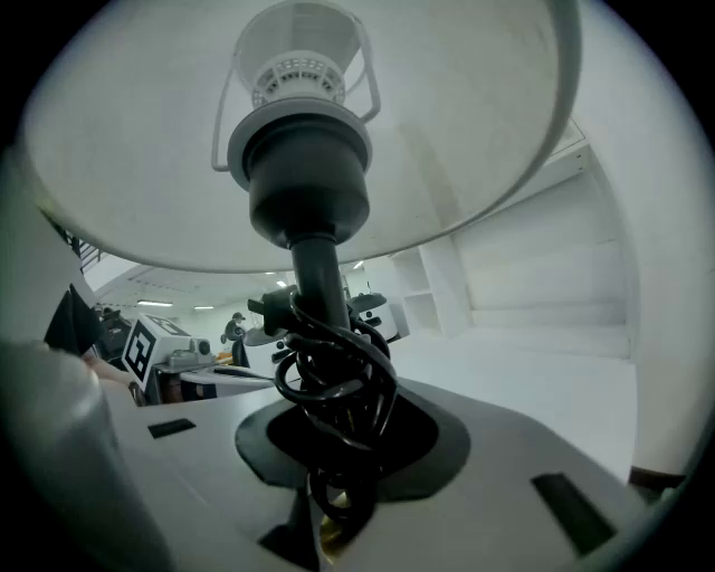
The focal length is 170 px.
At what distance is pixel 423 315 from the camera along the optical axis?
3.325 feet

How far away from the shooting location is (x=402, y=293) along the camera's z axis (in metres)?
0.985

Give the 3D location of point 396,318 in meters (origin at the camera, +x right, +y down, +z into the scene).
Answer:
(0.339, 0.306, 1.485)

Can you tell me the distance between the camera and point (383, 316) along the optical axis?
54.34 inches

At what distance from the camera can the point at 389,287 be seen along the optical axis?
1526 mm

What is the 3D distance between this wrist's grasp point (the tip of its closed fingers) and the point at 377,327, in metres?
1.271

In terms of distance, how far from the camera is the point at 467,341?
0.653m

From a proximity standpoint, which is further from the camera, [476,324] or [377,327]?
[377,327]

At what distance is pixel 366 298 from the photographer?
4.517ft

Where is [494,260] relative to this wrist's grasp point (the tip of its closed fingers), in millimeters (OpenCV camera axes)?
(626, -163, 537)

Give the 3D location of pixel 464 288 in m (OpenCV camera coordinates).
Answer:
(0.554, 0.020, 0.801)

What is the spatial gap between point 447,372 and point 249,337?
1131mm

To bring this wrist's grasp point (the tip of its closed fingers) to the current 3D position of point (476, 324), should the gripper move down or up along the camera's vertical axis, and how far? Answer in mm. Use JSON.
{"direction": "down", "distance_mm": 154}

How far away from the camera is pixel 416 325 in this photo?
0.990 meters

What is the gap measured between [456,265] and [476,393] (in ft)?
2.076

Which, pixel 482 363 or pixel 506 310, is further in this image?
pixel 506 310

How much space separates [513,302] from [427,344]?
446 mm

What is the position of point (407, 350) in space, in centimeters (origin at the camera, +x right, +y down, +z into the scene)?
(24.1, 32.2, 78.6)

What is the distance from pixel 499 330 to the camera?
614 mm

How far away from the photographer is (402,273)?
1.003 m

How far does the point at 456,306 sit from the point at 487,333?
19.5 centimetres

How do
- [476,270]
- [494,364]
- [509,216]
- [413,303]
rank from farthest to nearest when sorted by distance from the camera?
1. [413,303]
2. [476,270]
3. [509,216]
4. [494,364]

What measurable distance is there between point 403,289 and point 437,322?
0.328 m

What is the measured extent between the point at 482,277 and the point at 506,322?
0.242 m

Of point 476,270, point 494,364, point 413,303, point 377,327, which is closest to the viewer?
point 494,364

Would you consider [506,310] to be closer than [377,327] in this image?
Yes
